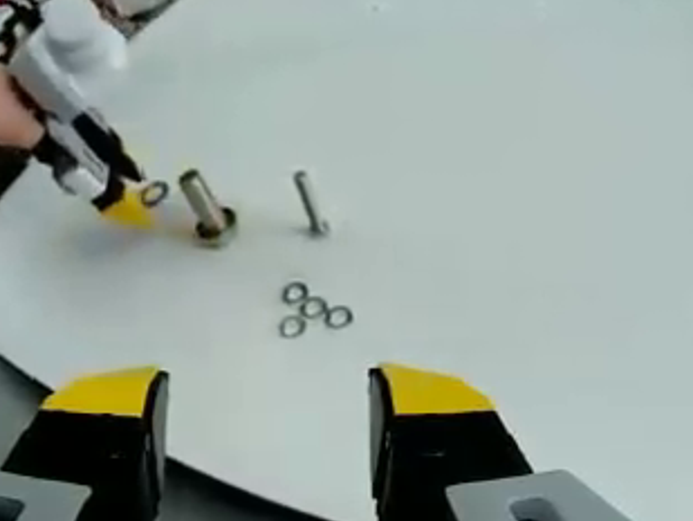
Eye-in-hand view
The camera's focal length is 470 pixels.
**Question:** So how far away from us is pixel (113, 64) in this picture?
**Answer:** That's 10.7 inches.

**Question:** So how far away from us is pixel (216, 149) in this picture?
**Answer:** That's 18.3 inches.

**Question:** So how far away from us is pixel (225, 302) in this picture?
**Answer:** That's 13.4 inches.

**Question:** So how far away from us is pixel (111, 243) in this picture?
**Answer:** That's 16.1 inches.

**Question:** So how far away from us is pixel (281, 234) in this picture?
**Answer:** That's 14.6 inches.

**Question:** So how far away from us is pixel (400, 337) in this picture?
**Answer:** That's 11.7 inches.

